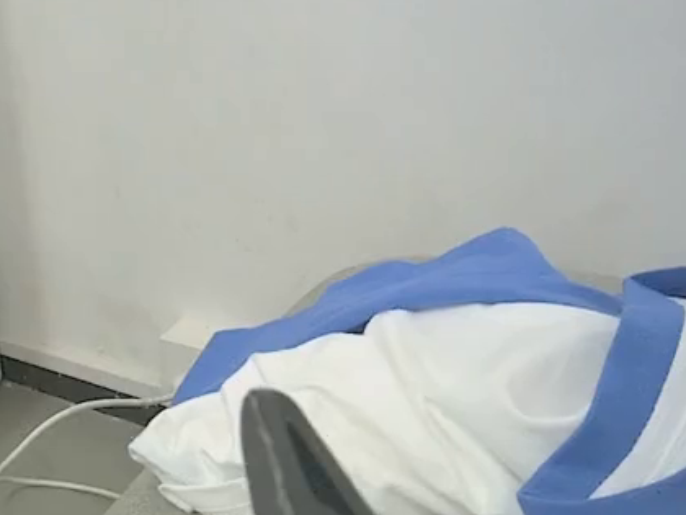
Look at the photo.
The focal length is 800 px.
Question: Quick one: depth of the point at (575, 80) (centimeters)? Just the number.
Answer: 65.1

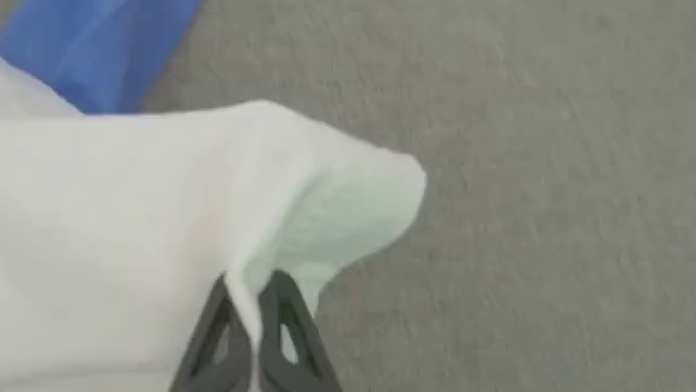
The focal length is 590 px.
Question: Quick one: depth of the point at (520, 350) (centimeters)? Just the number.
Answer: 21.1

